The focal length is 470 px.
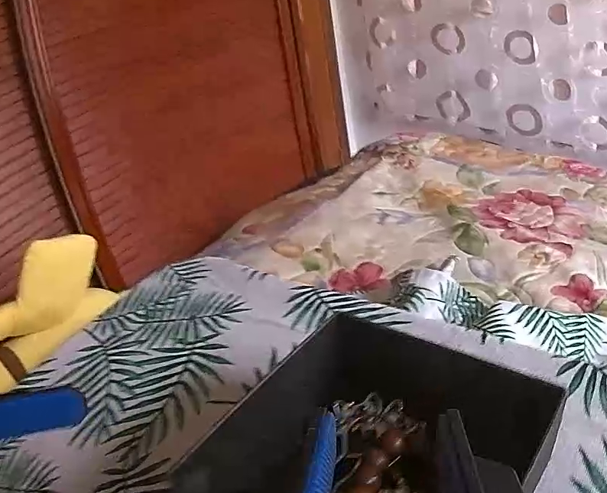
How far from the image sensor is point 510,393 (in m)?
0.186

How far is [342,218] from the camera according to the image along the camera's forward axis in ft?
3.369

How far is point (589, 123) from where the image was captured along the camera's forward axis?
163.3 cm

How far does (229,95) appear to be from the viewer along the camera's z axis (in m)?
1.126

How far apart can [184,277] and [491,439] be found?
327 mm

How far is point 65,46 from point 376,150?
909 millimetres

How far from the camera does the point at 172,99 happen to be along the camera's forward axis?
100.2cm

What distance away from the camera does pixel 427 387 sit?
220 mm

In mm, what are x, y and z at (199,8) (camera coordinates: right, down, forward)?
(-261, -561, 992)

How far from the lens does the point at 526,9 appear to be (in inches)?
61.97

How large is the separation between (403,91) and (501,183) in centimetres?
114.6

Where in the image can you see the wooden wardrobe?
(6, 62)

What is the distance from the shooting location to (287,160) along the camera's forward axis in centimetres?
133.8

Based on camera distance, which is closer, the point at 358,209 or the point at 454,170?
the point at 358,209

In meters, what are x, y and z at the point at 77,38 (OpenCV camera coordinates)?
(-0.452, -0.411, 0.780)

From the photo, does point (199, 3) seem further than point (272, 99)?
No

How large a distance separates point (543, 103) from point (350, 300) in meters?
1.785
